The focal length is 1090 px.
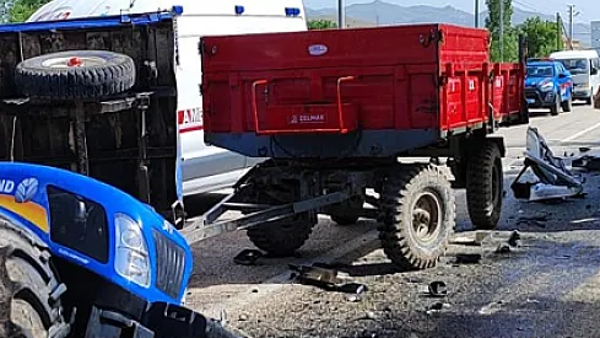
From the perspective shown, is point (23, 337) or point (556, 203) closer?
point (23, 337)

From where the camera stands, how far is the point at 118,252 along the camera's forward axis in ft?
14.7

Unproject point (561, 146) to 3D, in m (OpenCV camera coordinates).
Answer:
(5.38, -0.45, 22.77)

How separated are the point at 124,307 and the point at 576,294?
502cm

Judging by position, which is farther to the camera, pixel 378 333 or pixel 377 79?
pixel 377 79

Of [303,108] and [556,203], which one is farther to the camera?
[556,203]

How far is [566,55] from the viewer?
4409 centimetres

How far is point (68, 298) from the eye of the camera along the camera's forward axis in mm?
4471

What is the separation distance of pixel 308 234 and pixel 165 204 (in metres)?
2.08

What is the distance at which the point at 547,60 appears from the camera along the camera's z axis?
129ft

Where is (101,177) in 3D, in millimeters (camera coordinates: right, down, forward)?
(-1578, 68, 8570)

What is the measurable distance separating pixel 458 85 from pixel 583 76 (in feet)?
117

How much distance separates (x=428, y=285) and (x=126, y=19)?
365 cm

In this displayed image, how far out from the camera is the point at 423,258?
9561 mm

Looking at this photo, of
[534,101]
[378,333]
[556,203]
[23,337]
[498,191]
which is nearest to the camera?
[23,337]

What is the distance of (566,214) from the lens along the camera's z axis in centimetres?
1318

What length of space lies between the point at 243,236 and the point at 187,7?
2795mm

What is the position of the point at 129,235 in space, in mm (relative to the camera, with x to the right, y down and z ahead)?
(-720, 279, 4556)

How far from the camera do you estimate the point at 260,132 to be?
32.0 feet

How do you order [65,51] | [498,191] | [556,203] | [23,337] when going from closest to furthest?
1. [23,337]
2. [65,51]
3. [498,191]
4. [556,203]

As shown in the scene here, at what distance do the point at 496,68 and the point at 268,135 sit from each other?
10.1ft

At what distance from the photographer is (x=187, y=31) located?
480 inches

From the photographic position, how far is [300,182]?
32.2 feet
